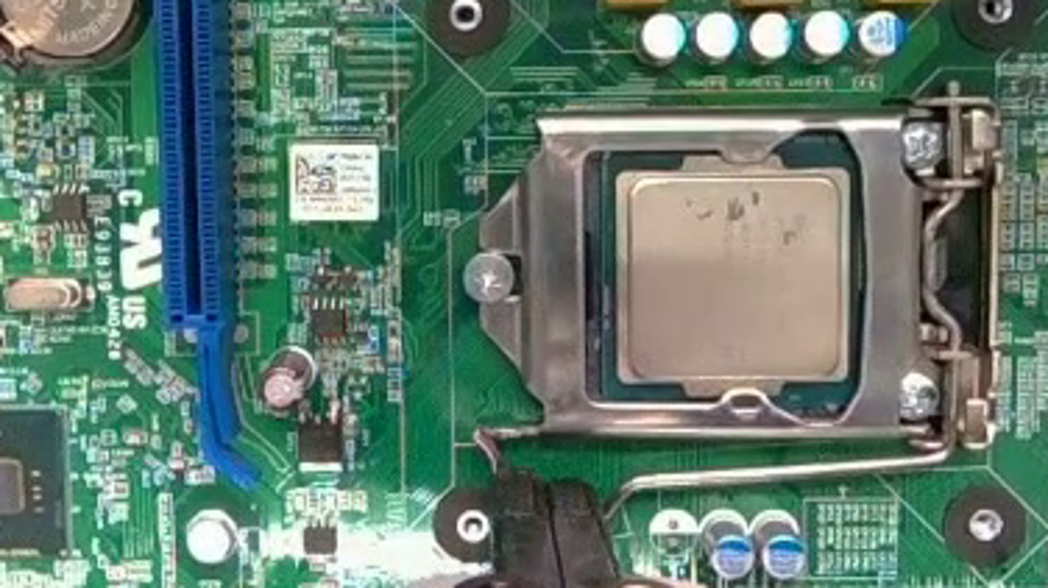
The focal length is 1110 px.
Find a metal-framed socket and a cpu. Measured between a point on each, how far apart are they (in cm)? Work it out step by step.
Metal-framed socket: at (558, 294), depth: about 15.8 cm
Cpu: at (731, 274), depth: about 15.4 cm
Offset across the image: about 2.4 cm
Depth offset = 15.8 - 15.4 = 0.4 cm
Straight-line distance = sqrt(offset across the image^2 + depth offset^2) = sqrt(2.4^2 + 0.4^2) = 2.4 cm
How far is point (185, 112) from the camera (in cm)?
15.3
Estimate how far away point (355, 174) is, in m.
0.16
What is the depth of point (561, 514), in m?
0.15
